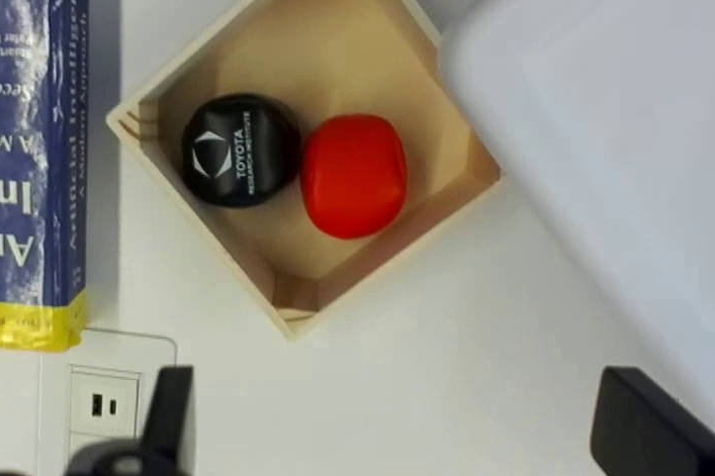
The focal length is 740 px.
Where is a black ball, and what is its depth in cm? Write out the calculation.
Location: (239, 151)
Endpoints: (182, 151), (299, 151)
Apparent span = 299 − 182 = 117 px
Actual span ≈ 5.1 cm
Depth = focal length × actual span / apparent span = 740 × 5.1 / 117 = 32.3 cm
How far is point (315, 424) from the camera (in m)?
0.407
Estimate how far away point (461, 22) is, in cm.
24.6
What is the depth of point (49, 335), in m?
0.358
